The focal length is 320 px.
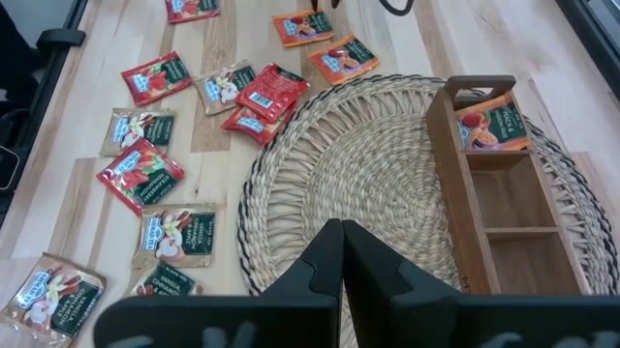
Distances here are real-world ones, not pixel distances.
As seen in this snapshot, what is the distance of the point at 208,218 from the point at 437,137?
0.262 metres

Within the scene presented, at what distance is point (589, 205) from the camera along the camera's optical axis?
1.093 ft

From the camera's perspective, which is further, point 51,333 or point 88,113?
point 88,113

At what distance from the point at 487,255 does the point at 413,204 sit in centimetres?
8.9

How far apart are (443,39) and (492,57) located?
72mm

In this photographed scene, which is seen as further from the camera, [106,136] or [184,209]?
[106,136]

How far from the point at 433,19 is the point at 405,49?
0.081 m

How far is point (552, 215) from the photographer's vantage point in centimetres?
27.4

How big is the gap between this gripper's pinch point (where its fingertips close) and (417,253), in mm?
226

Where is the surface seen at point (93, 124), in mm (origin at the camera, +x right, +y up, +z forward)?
(-263, 64, 375)

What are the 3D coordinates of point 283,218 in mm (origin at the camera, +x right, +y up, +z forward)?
(-29, -43, 323)

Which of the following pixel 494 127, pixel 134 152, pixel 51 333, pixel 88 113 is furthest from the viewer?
pixel 88 113

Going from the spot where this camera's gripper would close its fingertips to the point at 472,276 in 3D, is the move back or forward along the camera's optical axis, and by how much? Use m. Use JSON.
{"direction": "forward", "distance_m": 0.172}

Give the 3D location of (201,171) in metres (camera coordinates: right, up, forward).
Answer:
(-0.122, 0.006, 0.349)

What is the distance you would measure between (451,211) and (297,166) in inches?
6.57

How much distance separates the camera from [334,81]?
40.6 centimetres

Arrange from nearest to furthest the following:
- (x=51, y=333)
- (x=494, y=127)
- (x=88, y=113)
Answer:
(x=51, y=333) → (x=494, y=127) → (x=88, y=113)

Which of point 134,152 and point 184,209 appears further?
point 134,152

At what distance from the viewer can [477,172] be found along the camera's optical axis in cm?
33.5

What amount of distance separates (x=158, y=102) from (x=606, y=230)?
52.2cm

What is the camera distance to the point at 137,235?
0.316 m

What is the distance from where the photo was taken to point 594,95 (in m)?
0.403

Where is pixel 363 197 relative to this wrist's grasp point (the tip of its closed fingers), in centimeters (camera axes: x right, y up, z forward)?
(4.5, -0.3, 22.5)

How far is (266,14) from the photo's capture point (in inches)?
18.26

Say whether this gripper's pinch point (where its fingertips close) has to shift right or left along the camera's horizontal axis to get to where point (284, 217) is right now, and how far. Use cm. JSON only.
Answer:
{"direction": "left", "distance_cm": 3.9}

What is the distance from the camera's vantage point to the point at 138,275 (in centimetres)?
29.6

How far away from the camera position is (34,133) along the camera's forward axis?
1.213 feet
